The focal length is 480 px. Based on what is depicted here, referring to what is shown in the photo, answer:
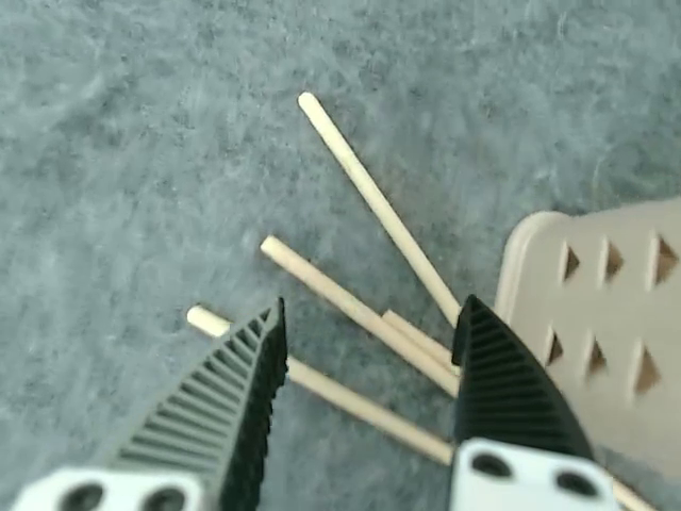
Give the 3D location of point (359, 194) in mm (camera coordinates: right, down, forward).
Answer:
(7, -22, 163)

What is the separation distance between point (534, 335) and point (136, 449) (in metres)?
0.116

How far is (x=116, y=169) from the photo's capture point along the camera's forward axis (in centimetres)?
15.0

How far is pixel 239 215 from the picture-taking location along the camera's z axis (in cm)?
15.6

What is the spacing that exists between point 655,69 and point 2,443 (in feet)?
0.861

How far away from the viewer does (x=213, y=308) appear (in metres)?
0.153

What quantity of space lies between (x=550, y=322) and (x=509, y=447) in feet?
0.243

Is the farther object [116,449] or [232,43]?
[232,43]

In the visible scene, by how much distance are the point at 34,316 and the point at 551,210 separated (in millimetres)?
176

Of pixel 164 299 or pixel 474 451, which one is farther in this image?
pixel 164 299

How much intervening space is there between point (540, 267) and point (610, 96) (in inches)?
3.15

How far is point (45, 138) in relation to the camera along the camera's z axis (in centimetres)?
14.7

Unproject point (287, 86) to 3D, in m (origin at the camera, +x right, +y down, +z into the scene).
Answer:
(-0.017, -0.057, 0.159)

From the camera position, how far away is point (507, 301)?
0.165m

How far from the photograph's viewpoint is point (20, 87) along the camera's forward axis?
146 mm

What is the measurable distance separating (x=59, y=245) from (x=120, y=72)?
0.185ft

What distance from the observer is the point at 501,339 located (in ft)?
0.363

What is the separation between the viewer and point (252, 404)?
9.5 cm

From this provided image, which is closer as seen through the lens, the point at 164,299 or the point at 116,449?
the point at 116,449

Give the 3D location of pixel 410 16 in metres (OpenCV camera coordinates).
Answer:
(0.025, -0.084, 0.168)

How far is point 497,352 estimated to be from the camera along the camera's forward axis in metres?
0.106
